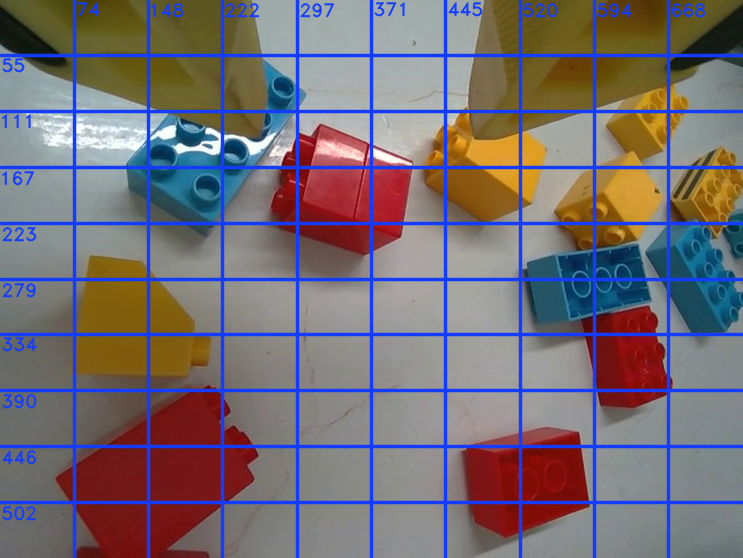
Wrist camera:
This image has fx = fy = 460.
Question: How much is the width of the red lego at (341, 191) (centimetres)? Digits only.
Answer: 5.0

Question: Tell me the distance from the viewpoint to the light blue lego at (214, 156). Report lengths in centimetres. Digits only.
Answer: 15.2

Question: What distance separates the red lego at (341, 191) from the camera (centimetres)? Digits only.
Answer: 15.7

